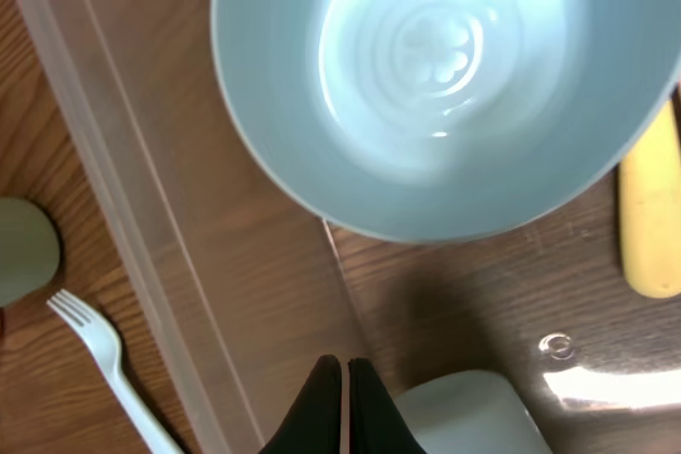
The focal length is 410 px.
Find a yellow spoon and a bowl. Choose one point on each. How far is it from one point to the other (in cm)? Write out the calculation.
Yellow spoon: pixel (657, 237), depth: about 14.4 cm
Bowl: pixel (436, 114), depth: about 15.2 cm
Offset across the image: about 9.0 cm
Depth offset = 15.2 - 14.4 = 0.8 cm
Distance = sqrt(offset across the image^2 + depth offset^2) = sqrt(9.0^2 + 0.8^2) = 9.0 cm
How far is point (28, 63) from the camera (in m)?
0.225
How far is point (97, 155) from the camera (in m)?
0.221
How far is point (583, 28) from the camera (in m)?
0.127
